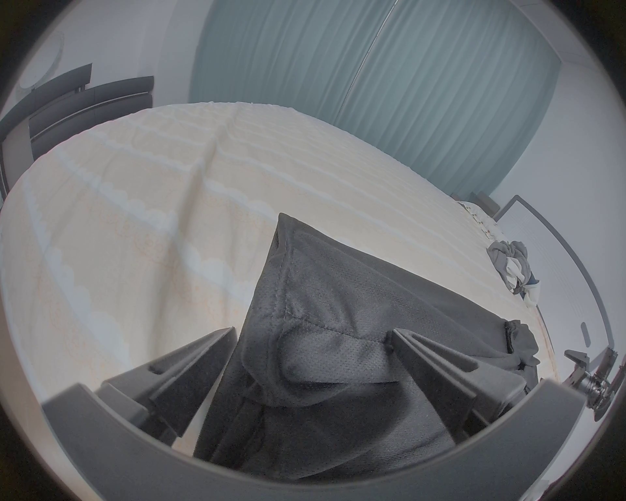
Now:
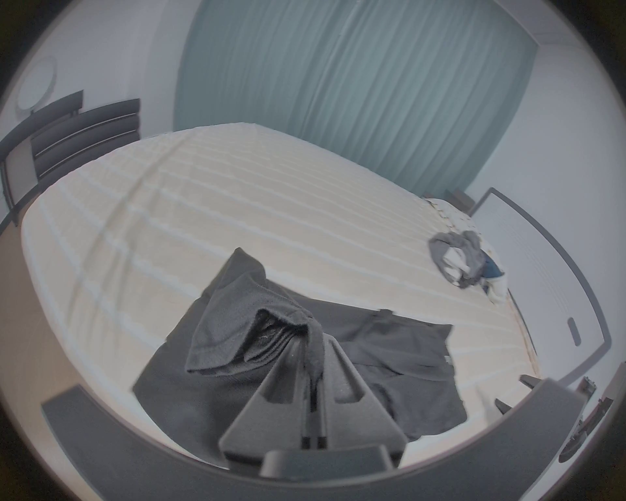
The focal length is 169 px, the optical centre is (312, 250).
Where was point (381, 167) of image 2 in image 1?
[414, 165]
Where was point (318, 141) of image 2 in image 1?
[353, 132]
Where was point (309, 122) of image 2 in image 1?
[344, 113]
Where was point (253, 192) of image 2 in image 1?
[372, 189]
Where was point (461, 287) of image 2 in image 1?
[514, 293]
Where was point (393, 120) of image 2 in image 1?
[430, 119]
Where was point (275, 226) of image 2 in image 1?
[422, 238]
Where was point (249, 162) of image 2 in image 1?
[333, 149]
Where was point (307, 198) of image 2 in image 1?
[412, 202]
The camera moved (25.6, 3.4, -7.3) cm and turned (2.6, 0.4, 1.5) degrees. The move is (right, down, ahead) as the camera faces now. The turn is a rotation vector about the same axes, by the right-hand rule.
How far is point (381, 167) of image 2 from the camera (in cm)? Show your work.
In image 1: (414, 165)
Lens distortion: too large to triangulate
Depth ≈ 140.0 cm
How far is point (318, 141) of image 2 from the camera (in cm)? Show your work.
In image 1: (353, 132)
Lens distortion: too large to triangulate
Depth ≈ 136.8 cm
